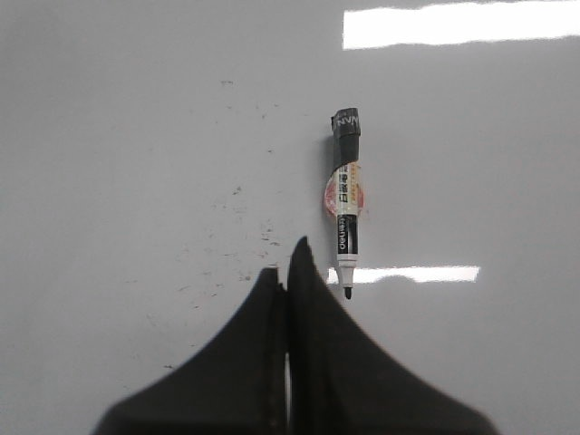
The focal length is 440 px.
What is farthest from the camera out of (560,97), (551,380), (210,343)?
(560,97)

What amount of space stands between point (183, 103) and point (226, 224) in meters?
0.106

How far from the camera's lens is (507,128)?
0.353 m

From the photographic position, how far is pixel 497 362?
316 mm

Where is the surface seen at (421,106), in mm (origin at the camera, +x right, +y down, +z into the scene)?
(106, -73, 359)

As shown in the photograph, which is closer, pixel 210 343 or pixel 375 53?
pixel 210 343

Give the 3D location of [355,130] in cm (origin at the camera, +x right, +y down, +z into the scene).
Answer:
(4.8, -4.9, 32.6)

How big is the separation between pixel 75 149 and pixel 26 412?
19.5 centimetres

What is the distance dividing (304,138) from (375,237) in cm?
9.7

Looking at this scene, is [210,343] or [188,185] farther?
[188,185]

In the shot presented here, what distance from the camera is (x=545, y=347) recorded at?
31.7 centimetres

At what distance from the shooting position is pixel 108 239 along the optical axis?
1.113 ft

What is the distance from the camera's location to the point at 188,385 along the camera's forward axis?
0.065m

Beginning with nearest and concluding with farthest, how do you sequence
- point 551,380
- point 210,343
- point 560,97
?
1. point 210,343
2. point 551,380
3. point 560,97

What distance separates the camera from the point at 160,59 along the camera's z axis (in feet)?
1.218

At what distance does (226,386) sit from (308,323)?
28 millimetres

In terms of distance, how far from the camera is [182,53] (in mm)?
372

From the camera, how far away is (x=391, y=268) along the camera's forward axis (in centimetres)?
33.2

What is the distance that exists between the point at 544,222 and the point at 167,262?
0.284 metres

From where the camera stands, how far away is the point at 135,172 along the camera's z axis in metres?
0.350

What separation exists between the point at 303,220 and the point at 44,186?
20.3 cm

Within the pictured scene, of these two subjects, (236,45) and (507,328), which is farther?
(236,45)

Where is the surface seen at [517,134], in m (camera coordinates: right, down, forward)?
(0.178, -0.049, 0.352)
